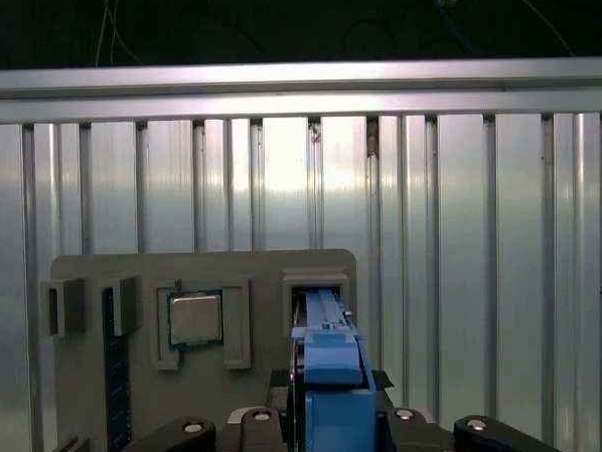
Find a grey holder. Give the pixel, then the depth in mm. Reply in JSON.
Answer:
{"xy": [213, 266], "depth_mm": 267}

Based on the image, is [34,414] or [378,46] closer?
[34,414]

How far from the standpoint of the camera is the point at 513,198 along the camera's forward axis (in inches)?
10.86

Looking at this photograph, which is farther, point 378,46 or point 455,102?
point 378,46

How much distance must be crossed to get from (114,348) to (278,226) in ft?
0.432

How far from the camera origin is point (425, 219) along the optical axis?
276 mm

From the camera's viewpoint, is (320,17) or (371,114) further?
(320,17)

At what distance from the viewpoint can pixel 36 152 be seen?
0.912 ft

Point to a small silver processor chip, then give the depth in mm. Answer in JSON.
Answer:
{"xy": [194, 319], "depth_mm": 258}

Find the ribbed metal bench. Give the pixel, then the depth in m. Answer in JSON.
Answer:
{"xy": [484, 242], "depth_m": 0.277}

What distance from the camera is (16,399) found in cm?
27.7

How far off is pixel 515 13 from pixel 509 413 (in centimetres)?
116.7

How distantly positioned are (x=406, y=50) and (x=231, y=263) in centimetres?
101.2

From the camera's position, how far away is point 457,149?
276mm

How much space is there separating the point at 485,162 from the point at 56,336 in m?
0.320

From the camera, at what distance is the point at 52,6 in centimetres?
110.5

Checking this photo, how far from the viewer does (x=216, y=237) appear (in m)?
0.277

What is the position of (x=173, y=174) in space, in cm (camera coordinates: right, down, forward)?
(-8.8, -3.6, 27.8)

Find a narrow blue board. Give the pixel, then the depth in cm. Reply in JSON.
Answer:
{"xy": [115, 366], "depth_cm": 25.1}

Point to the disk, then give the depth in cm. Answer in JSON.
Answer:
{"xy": [333, 402], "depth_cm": 12.0}

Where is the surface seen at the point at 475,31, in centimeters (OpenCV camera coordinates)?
(47.4, -52.8, 108.7)

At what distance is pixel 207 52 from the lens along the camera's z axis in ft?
3.572
